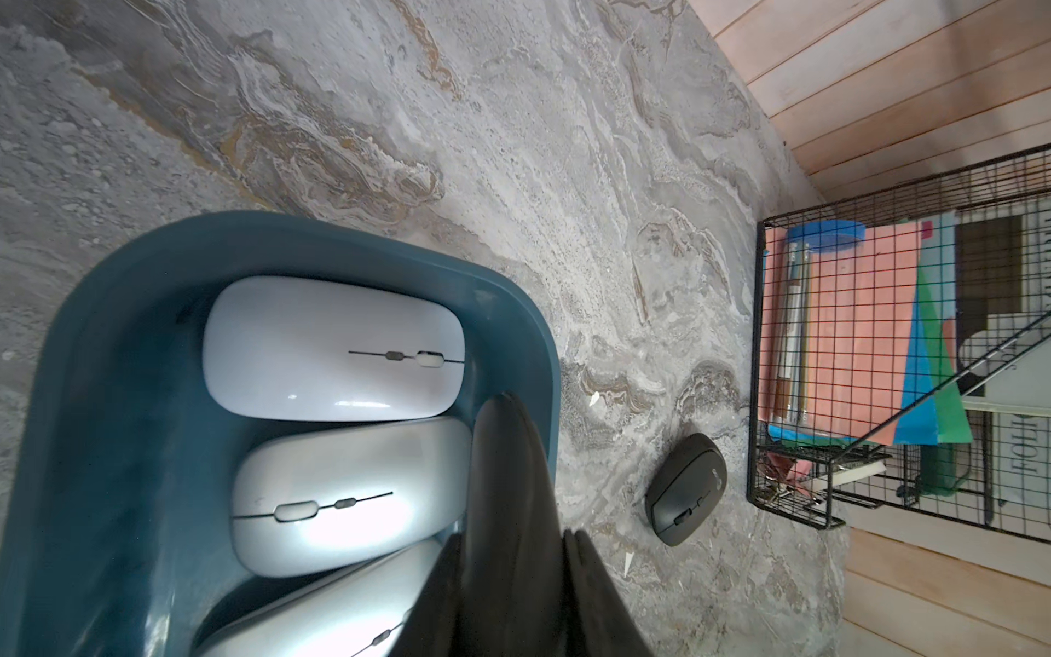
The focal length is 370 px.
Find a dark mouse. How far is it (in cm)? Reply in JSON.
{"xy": [687, 484], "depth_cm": 30.2}
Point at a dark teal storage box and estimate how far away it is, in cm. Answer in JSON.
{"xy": [118, 562], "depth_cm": 12.9}
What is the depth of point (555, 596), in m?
0.07
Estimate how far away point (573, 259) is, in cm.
26.8
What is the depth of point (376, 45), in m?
0.20
